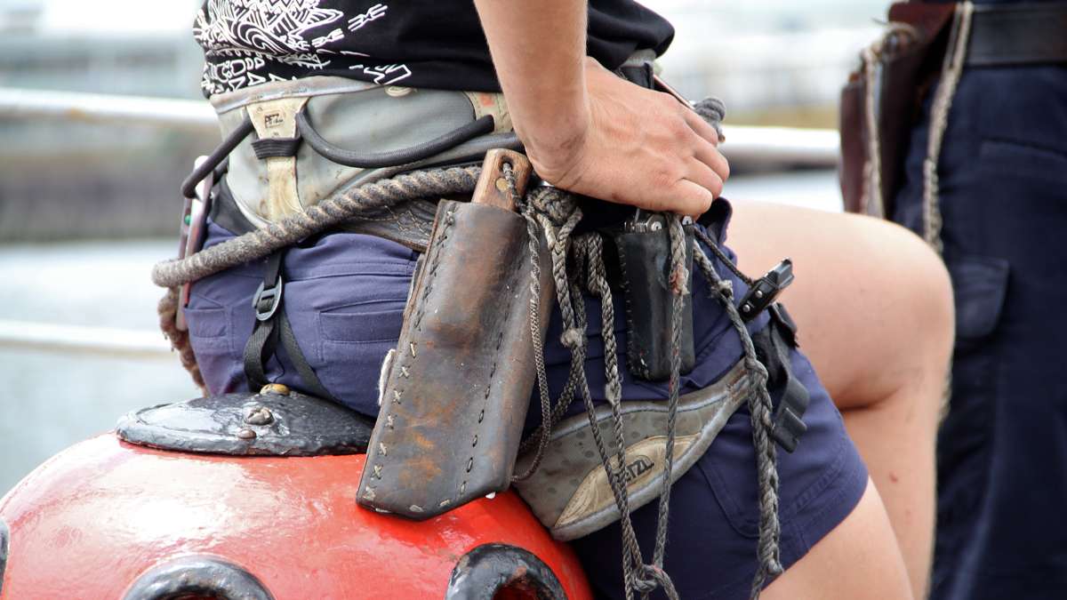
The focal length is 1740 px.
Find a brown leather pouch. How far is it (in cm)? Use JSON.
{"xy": [460, 359], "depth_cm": 105.4}
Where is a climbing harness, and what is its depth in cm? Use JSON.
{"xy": [569, 290], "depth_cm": 108.7}
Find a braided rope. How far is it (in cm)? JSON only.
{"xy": [315, 221], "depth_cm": 112.0}
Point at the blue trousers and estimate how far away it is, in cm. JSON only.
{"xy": [703, 500], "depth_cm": 111.8}
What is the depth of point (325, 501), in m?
1.024
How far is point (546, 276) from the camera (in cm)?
107.7
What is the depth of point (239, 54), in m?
1.171
